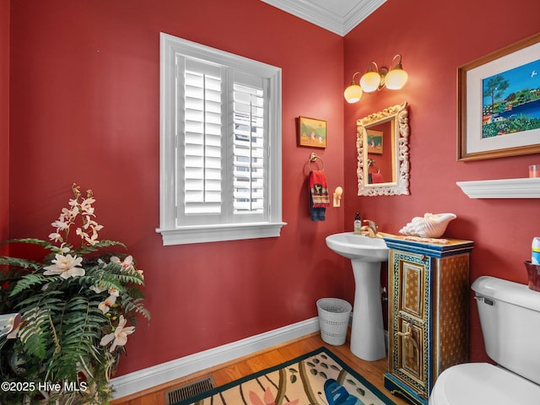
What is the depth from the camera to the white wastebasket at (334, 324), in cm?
198.3
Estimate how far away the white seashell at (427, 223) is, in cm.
146.7
